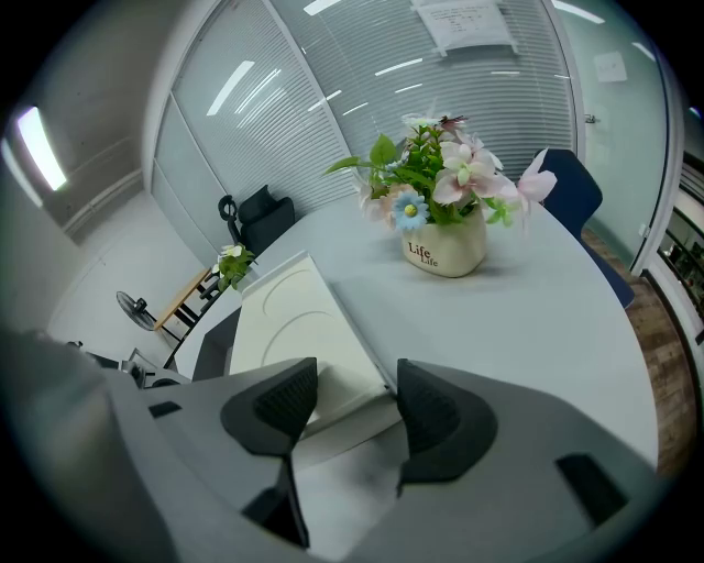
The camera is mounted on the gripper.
Q1. What distance is the surface at (453, 246) from the camera at? Don't use digits.
A1. seventeen centimetres

Q2. For this image, determine the depth of the surface at (466, 154). Don't use digits.
A2. nine centimetres

Q3. Now find how far the surface at (361, 393) is from the surface at (466, 154). Don't use digits.
A3. eighteen centimetres

